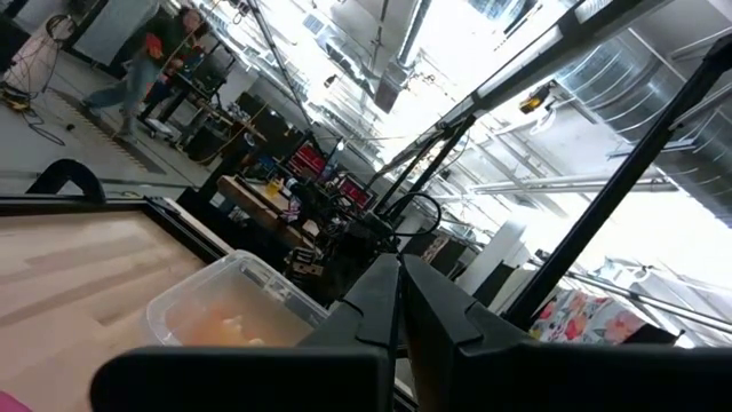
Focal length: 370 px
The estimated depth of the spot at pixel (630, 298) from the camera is 164.6 inches.
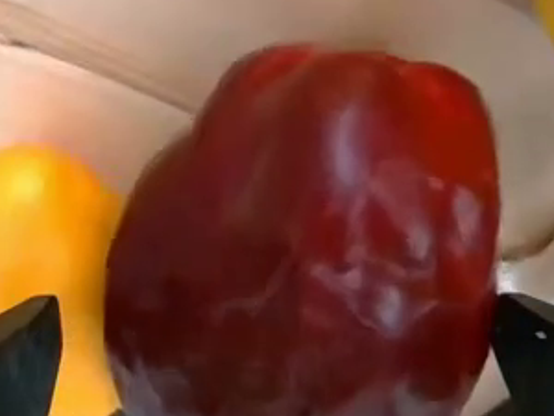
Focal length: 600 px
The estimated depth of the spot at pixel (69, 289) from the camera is 5.1 inches.
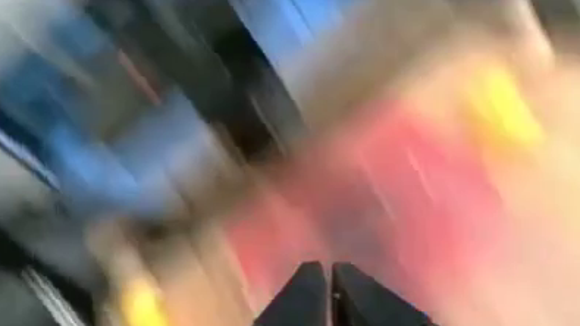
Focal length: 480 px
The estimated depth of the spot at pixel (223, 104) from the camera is 26.6 inches.
